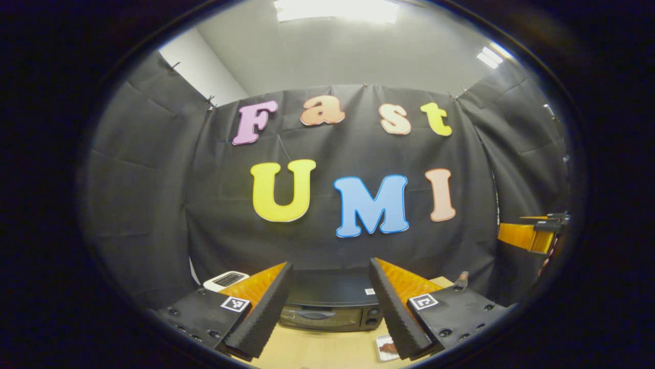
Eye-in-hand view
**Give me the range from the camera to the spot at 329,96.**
Close to 87.9 centimetres.

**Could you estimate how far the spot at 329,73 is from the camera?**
177.9 centimetres or so.

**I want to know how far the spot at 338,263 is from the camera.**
The camera is 68.4 centimetres from the spot at 338,263.

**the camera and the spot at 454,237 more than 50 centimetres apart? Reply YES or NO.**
YES

